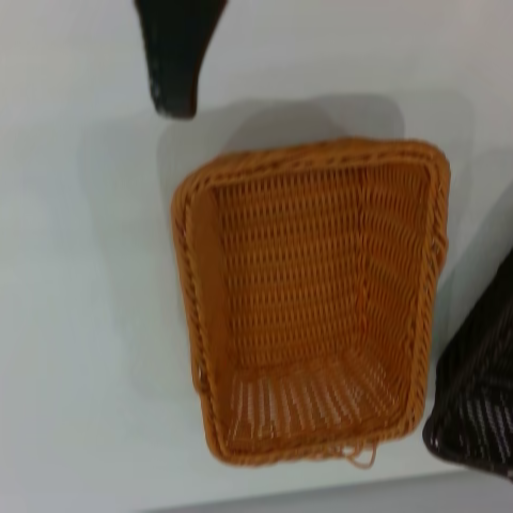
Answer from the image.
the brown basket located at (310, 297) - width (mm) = 194
